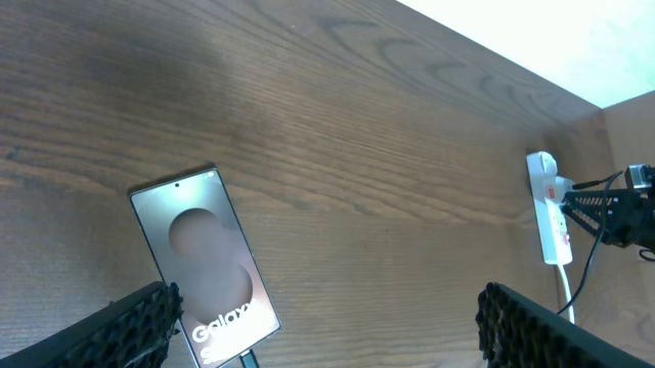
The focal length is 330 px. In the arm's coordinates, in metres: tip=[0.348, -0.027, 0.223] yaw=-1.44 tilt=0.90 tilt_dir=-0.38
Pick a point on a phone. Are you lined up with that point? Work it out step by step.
Phone: pixel (182, 208)
Going straight down, the gripper lands at: (187, 290)
Error right in the picture ≈ -0.013 m
Error up in the picture ≈ 0.068 m
Picture right, in the arm's axes = (cos(yaw), sin(yaw)) = (cos(-1.44), sin(-1.44)) = (0.130, -0.991)
Picture up, in the arm's axes = (-sin(yaw), cos(yaw)) = (0.991, 0.130)
Move = error right * picture right + error up * picture up = -0.013 * (0.130, -0.991) + 0.068 * (0.991, 0.130) = (0.066, 0.022) m
Target = tip + move = (0.348, -0.027) + (0.066, 0.022) = (0.414, -0.005) m
Distance to move = sqrt(0.066^2 + 0.022^2) = 0.070 m
Lined up (within 0.02 m)? 0.070 >= 0.02, so no
